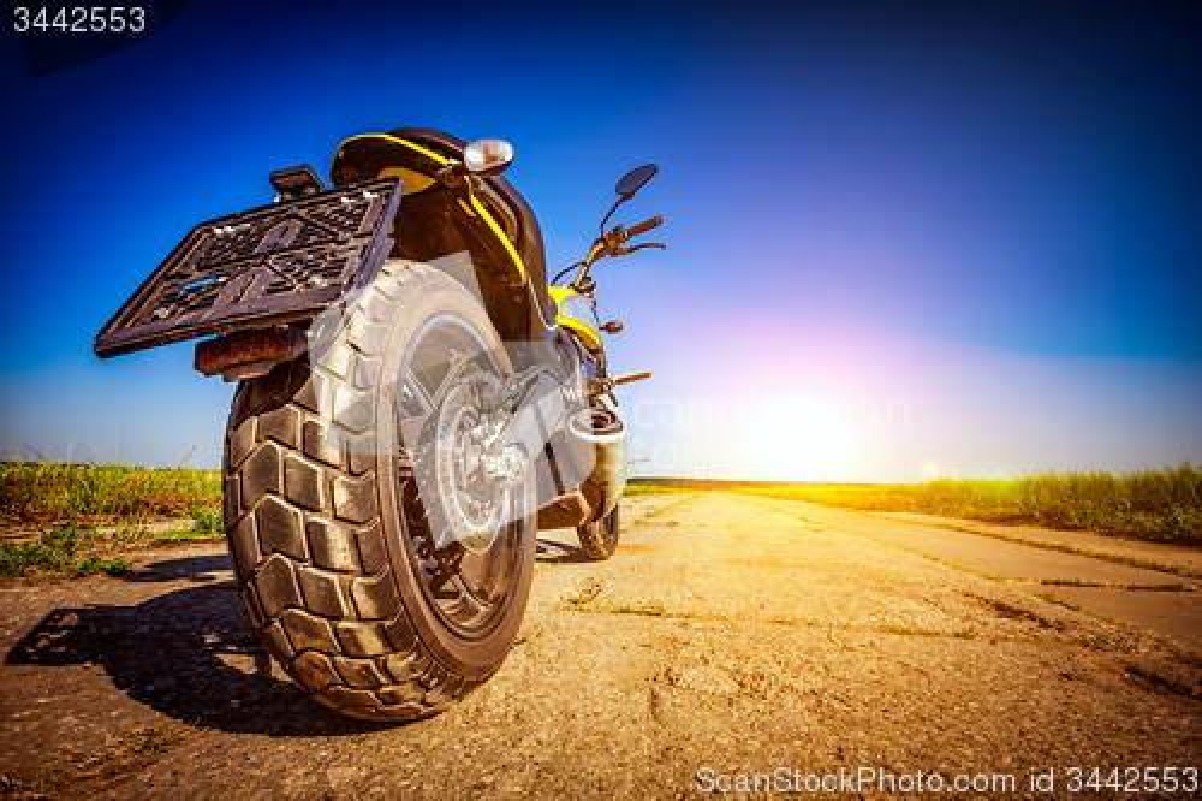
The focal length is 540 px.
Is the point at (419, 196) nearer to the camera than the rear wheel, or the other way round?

The rear wheel.

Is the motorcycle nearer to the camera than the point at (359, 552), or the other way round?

The point at (359, 552).

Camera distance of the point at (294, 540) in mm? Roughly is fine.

668 millimetres.

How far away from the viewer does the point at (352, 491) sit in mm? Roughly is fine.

685 millimetres.

